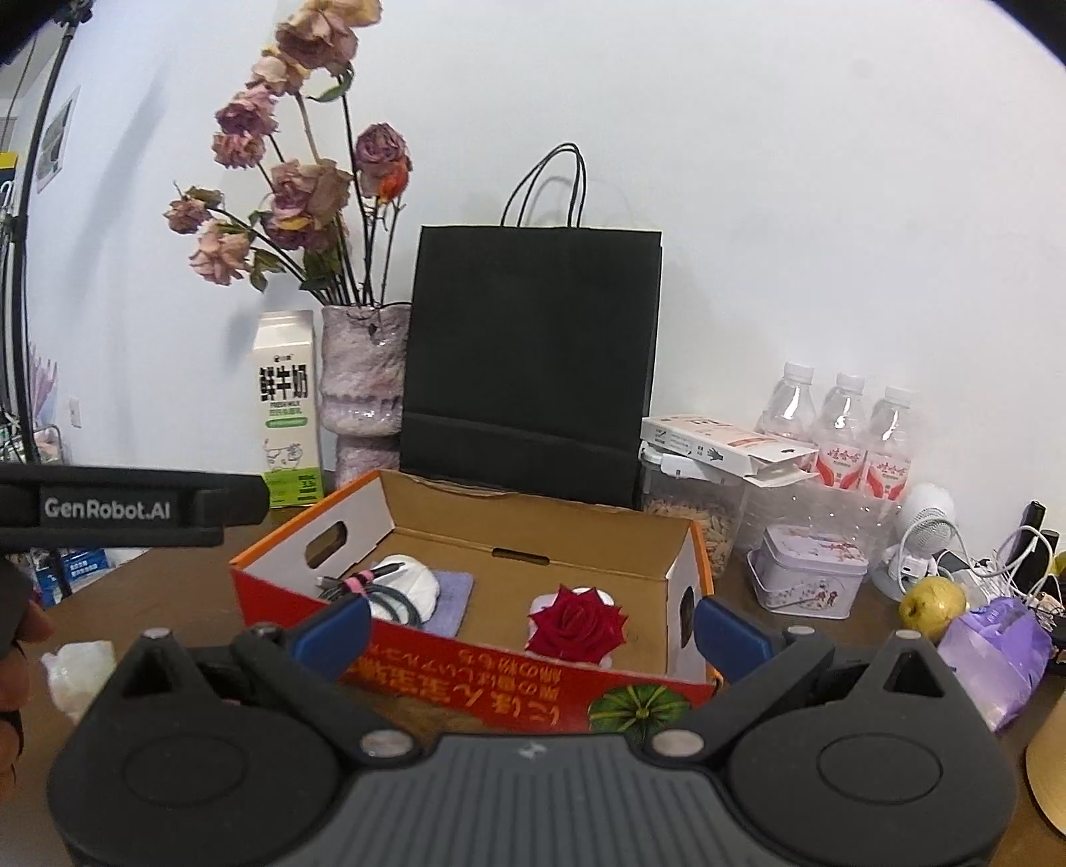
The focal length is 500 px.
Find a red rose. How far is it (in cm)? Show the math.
Position in the image: (575, 616)
Endpoints: (532, 619), (621, 629)
Span in pixels = sqrt((621 - 532)**2 + (629 - 619)**2) = 90 px
Physical span ~ 5.8 cm
Depth = focal length * physical span / span in pixels = 500 * 5.8 / 90 = 32.2 cm
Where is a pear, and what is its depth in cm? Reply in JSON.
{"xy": [933, 600], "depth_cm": 34.0}
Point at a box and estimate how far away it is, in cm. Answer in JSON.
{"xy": [466, 659], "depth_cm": 26.9}
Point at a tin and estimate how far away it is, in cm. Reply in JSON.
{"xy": [812, 577], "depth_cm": 40.8}
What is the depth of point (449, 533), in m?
0.512
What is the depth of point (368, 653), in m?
0.288
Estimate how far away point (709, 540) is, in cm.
46.7
